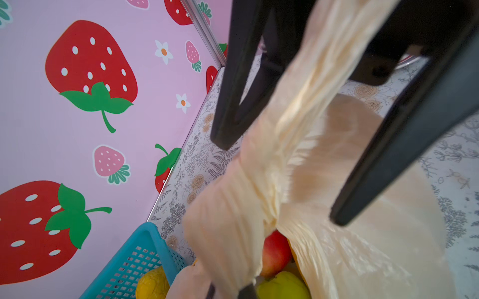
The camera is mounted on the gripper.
If the gripper closed right now aiming at the strawberry at pixel 45,224, on which side of the gripper, from the camera's view, would the strawberry at pixel 45,224 be left behind, left or right? left
Would taping a card over the left half of the image leave the basket at pixel 145,252 mostly uncovered? no
